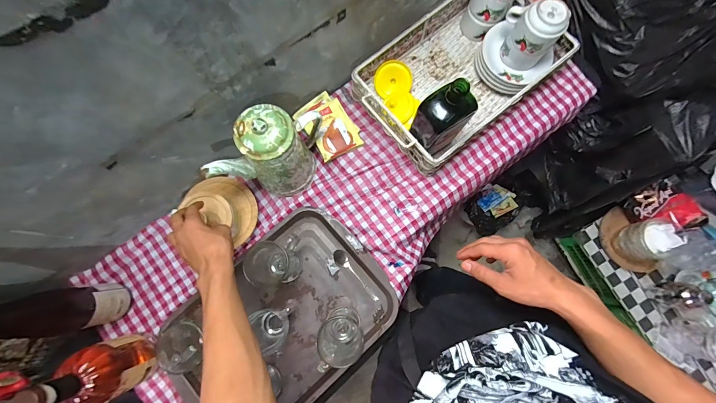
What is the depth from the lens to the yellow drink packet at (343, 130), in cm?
65.3
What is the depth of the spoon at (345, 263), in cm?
63.3
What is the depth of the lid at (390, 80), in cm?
66.9
